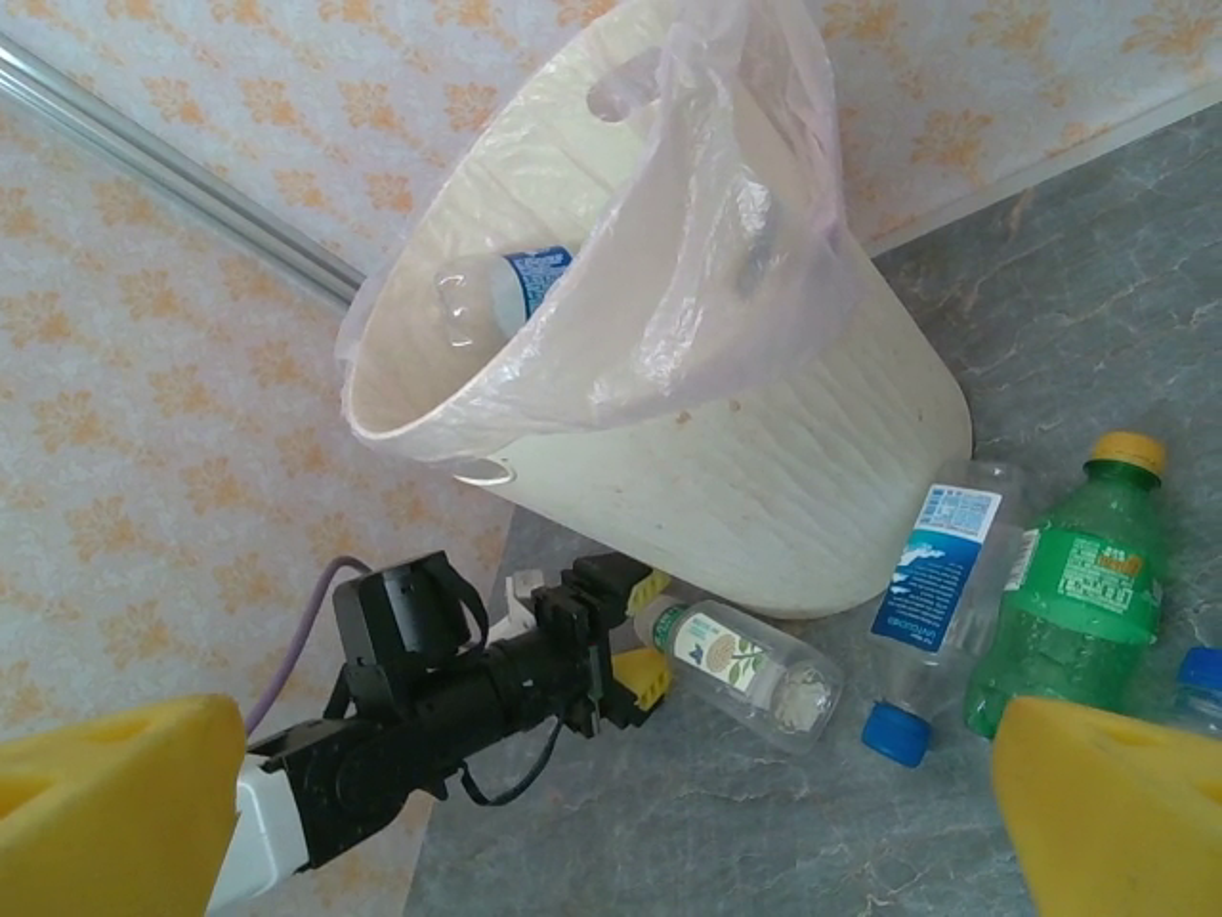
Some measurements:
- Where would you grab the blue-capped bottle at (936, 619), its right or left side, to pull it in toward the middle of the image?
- left
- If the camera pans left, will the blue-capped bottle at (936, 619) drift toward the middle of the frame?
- no
